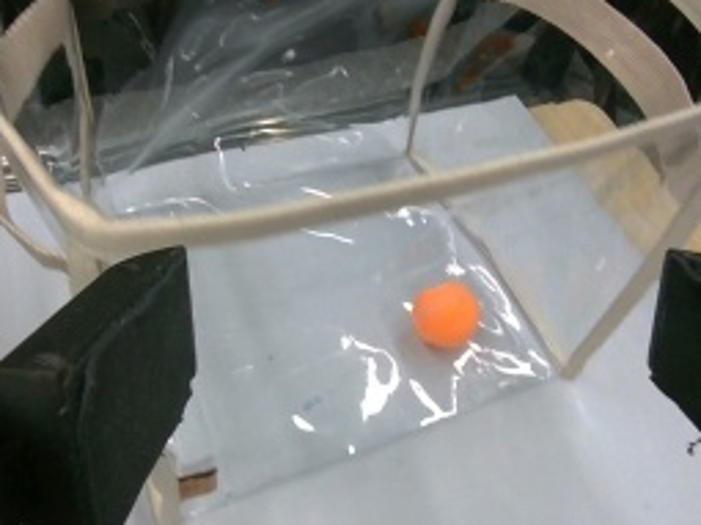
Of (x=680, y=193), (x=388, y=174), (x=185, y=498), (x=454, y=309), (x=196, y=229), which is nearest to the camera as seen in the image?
(x=196, y=229)

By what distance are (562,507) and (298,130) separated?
0.310 meters

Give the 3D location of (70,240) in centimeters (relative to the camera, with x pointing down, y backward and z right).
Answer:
(-0.5, -13.8, -6.4)

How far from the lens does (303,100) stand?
42.3 centimetres

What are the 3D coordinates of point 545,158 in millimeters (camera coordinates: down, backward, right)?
(-30, -169, 56)

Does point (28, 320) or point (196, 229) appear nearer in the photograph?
point (196, 229)

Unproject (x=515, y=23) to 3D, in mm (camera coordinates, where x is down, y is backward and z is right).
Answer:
(-151, -368, 104)

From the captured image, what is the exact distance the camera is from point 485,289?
397mm

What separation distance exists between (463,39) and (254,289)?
206 millimetres

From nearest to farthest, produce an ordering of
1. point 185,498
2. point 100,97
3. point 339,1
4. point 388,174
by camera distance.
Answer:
1. point 185,498
2. point 339,1
3. point 100,97
4. point 388,174

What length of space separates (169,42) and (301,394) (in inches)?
7.89

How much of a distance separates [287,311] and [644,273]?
20.4 cm

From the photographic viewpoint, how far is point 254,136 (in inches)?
17.66

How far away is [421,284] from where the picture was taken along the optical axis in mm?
395

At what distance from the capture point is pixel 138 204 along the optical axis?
1.321 ft

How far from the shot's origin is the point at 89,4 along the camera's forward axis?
0.881 ft

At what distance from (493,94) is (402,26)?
183mm

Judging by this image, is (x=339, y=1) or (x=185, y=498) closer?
(x=185, y=498)

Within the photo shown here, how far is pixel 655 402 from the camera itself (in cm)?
36.3

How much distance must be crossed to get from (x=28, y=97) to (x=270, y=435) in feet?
0.663

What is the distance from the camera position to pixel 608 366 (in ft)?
1.226

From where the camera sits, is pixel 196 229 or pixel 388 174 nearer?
pixel 196 229

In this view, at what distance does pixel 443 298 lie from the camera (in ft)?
1.222
